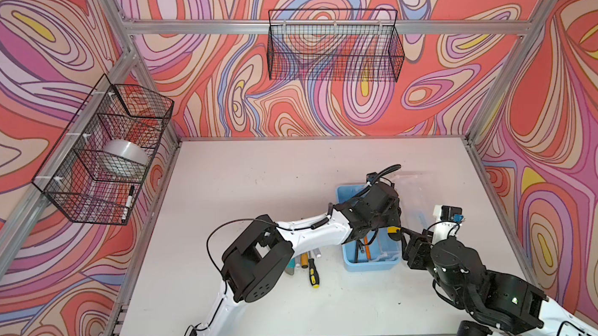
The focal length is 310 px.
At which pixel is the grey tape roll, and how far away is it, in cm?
(126, 160), 71.2 cm
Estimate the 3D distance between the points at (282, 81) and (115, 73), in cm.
50.3
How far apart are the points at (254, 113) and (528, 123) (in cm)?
90.9
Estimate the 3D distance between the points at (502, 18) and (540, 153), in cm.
41.6
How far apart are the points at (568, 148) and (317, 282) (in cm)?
74.8
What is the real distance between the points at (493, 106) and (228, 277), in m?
1.091
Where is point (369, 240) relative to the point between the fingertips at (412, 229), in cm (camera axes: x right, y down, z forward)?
-8.6, 4.1, 7.3
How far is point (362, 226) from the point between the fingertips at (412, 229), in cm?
12.9
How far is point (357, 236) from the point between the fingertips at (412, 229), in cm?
14.0
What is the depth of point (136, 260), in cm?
95.9
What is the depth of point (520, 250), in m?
0.988
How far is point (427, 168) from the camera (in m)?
1.147
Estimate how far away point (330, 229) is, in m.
0.613
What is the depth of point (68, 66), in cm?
72.6
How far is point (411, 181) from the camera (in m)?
0.970
